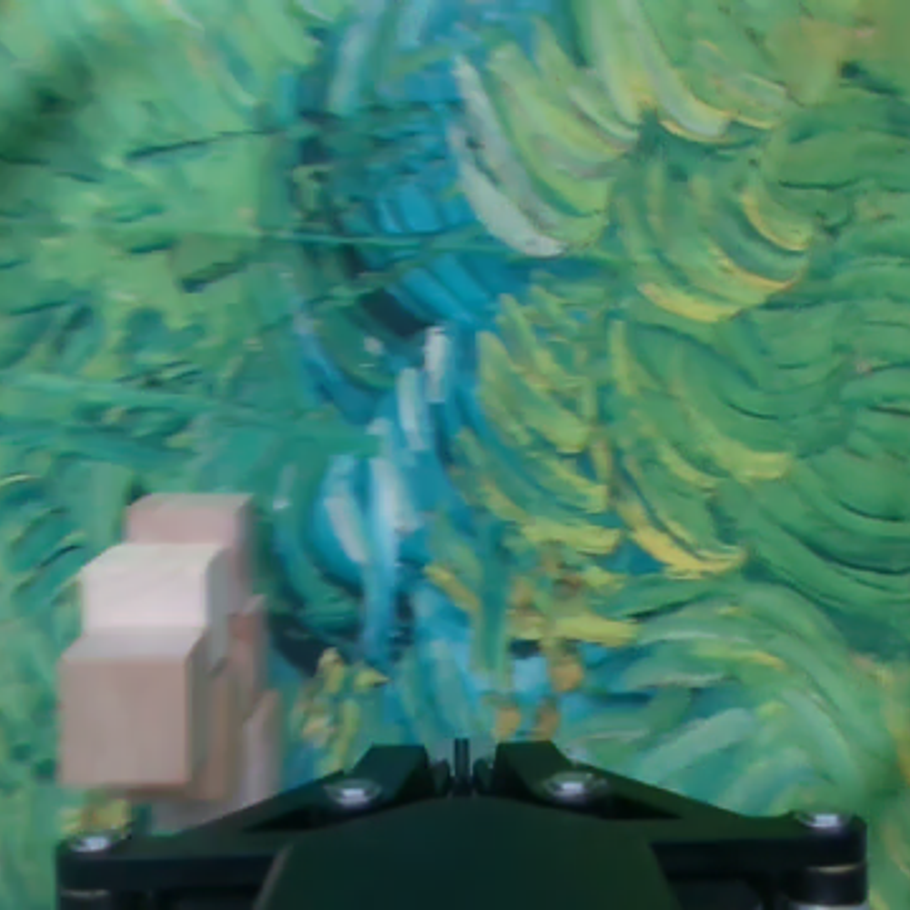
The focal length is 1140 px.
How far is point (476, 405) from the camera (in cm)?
34.6
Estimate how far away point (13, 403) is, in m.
0.34
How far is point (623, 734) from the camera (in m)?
0.35
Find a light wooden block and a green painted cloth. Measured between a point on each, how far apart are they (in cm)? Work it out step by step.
Light wooden block: pixel (135, 678), depth ≈ 26.2 cm
Green painted cloth: pixel (529, 279), depth ≈ 34.3 cm
Difference in the image plane ≈ 13.9 cm
Depth difference = 34.3 − 26.2 = 8.1 cm
Distance = √(difference in the image plane² + depth difference²) = √(13.9² + 8.1²) = 16.1 cm
